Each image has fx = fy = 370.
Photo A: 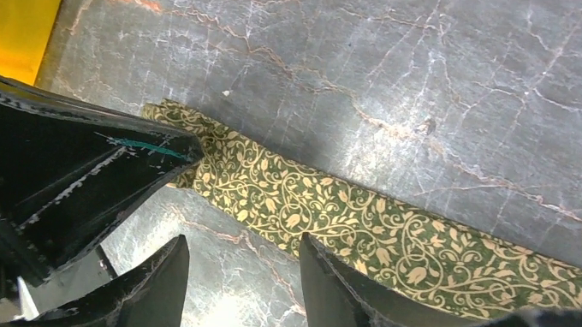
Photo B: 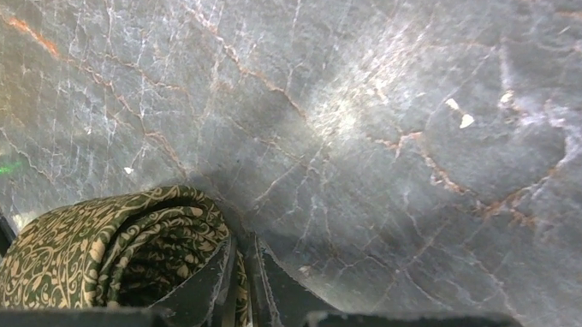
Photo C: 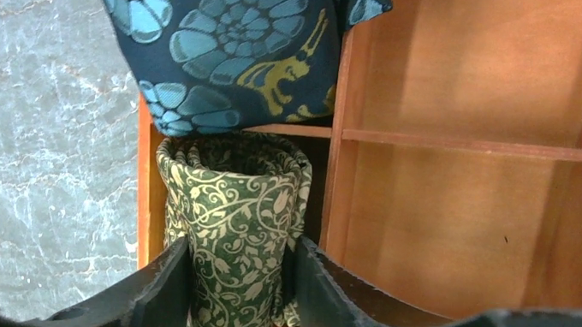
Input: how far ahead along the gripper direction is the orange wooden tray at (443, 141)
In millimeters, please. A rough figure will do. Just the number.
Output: 9
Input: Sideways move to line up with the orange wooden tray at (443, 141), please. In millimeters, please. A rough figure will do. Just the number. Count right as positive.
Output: 65
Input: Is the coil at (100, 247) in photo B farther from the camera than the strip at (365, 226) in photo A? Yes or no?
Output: No
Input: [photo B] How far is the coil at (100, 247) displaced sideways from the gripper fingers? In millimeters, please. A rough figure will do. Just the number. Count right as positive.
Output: -46
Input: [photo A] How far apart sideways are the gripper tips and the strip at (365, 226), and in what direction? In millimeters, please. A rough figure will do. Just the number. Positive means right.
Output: 52
